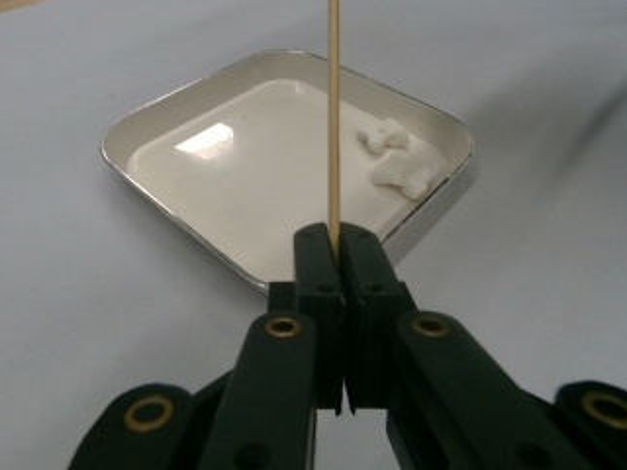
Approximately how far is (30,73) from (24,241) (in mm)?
160

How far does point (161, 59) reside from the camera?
0.30 metres

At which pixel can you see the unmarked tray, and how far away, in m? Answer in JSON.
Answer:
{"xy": [167, 126], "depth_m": 0.236}

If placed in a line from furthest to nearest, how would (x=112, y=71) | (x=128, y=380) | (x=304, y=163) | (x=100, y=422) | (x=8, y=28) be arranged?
1. (x=8, y=28)
2. (x=112, y=71)
3. (x=304, y=163)
4. (x=128, y=380)
5. (x=100, y=422)

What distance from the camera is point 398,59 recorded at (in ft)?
1.04

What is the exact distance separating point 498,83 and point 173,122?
0.721 ft

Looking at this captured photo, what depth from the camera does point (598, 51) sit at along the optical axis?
1.111ft

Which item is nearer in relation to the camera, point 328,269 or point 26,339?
point 328,269

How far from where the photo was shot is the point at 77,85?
27.1cm

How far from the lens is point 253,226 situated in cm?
19.7

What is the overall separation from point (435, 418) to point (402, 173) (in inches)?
6.62

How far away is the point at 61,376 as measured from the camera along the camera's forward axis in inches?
5.75

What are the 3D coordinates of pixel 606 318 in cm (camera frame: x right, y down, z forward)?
(11.8, 3.4, 17.8)

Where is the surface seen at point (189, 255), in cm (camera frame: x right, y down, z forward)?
(-5.5, 0.9, 18.5)

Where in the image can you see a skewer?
(334,118)

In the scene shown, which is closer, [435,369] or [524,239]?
[435,369]

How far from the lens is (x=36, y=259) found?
178 millimetres

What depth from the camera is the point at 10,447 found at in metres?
0.13

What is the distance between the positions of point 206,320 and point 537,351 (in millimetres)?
128
